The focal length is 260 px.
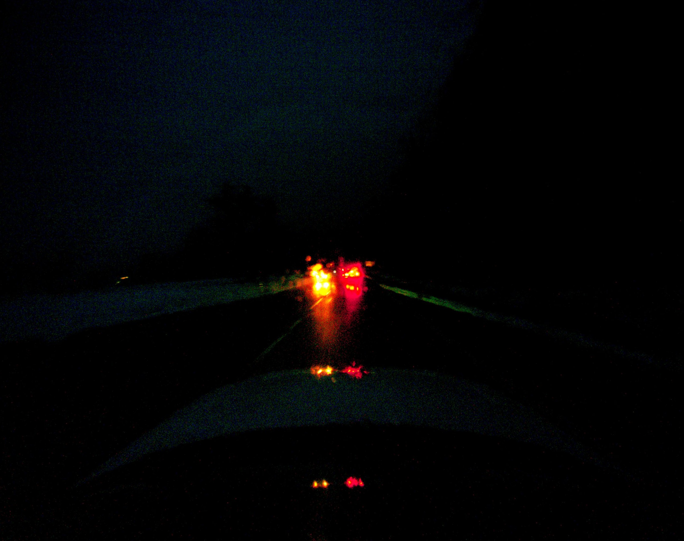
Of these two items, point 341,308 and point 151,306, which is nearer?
point 341,308

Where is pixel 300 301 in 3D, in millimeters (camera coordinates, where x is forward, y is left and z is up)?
(13592, 2479, -1676)

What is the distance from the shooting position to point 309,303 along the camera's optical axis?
40.3ft

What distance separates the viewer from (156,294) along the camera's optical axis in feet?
58.1

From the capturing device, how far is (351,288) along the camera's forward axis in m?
33.2

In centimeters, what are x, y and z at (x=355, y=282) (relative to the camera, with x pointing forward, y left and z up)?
(3322, -107, -169)

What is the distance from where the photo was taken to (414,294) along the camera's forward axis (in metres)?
14.1

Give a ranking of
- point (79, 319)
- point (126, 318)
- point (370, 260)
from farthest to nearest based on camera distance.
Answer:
1. point (370, 260)
2. point (126, 318)
3. point (79, 319)

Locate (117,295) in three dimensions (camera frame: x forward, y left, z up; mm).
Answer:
(18992, 16987, -1945)

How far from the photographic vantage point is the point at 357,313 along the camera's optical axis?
9082mm

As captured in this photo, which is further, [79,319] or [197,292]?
[197,292]

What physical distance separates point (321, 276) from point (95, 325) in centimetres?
3164

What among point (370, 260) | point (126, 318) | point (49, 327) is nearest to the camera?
point (49, 327)

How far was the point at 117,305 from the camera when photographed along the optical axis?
512 inches

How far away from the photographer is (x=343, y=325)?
23.8 ft

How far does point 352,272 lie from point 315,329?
86.7 ft

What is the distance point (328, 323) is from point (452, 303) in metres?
5.72

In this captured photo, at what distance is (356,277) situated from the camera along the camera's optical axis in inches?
1307

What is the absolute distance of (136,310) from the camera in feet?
38.9

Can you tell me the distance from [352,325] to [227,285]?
19.5 metres

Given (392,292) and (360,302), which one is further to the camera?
(392,292)

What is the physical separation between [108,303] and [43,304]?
5375 mm

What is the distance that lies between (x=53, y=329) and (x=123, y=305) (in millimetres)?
3643
